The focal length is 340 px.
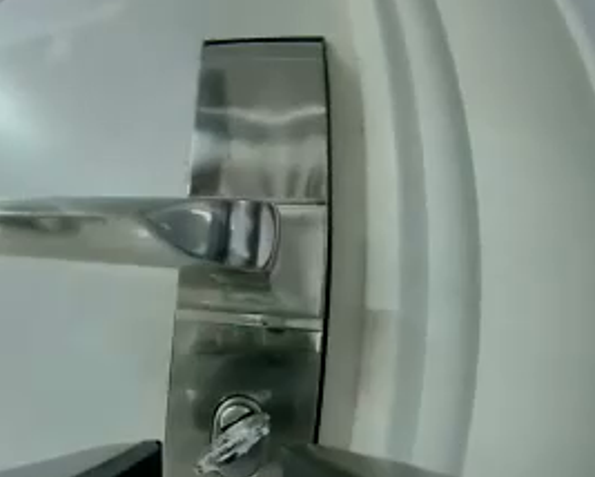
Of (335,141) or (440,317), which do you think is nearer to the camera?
(440,317)

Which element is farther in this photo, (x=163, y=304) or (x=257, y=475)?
(x=163, y=304)

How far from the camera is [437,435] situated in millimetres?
137

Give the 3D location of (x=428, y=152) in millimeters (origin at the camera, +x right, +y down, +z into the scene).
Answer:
(66, -43, 171)

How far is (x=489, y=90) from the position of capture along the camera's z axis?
17.1cm

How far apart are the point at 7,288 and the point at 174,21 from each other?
0.720 ft

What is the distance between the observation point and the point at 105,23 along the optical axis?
0.216m

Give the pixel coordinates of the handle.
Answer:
(88, 230)

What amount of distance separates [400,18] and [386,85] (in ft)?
0.163

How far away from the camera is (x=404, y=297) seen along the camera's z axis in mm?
160

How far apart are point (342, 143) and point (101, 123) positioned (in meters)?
0.149

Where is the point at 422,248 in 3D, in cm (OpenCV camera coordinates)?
(5.9, 0.4, 16.2)

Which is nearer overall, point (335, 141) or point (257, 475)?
point (257, 475)

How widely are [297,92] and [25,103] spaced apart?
199mm

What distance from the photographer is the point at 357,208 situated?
0.176 m

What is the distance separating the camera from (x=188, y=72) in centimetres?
20.2

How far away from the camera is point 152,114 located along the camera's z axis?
0.630ft

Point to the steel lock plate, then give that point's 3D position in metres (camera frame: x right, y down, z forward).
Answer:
(266, 103), at (-0.015, -0.074, 0.182)

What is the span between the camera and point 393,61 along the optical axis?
188mm
